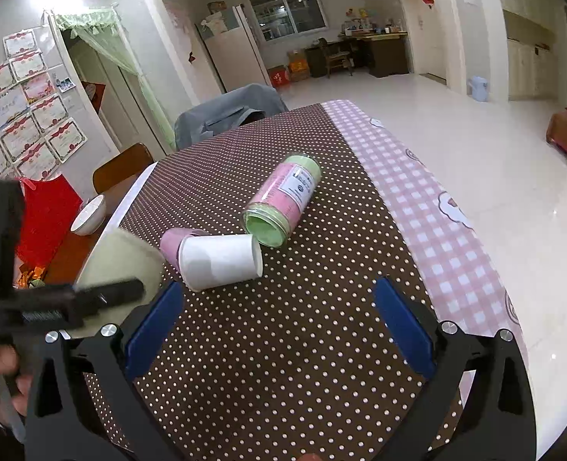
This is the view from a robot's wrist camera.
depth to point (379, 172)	35.2 cm
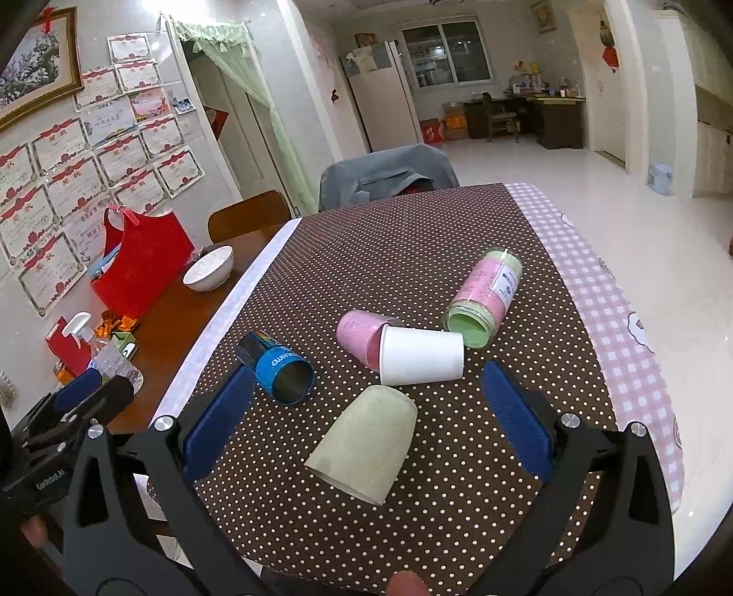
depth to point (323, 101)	202.3 cm
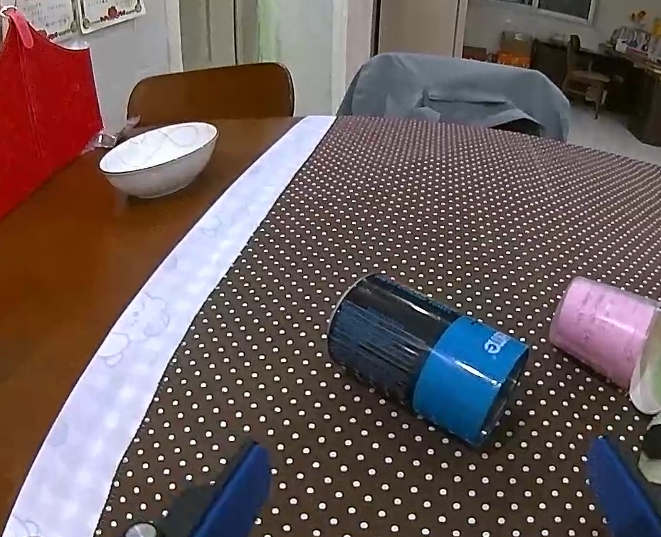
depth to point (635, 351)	22.6 cm
